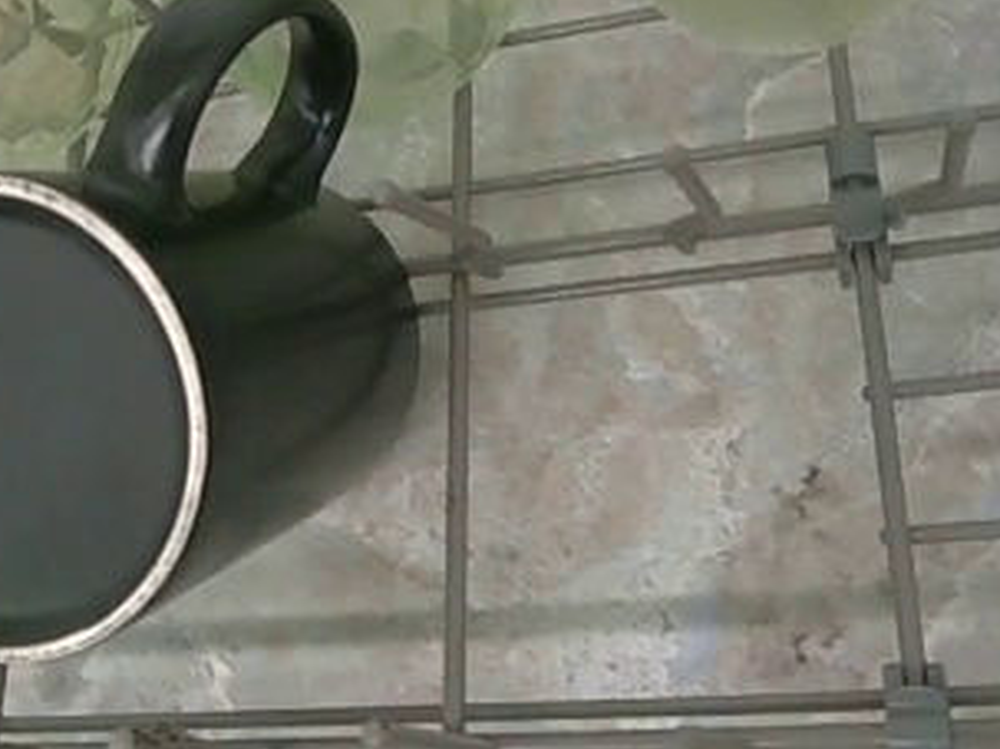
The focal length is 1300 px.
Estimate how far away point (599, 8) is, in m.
0.355
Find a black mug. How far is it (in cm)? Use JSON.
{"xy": [61, 407], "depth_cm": 20.5}
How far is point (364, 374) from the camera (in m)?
0.263
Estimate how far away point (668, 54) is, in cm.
34.2
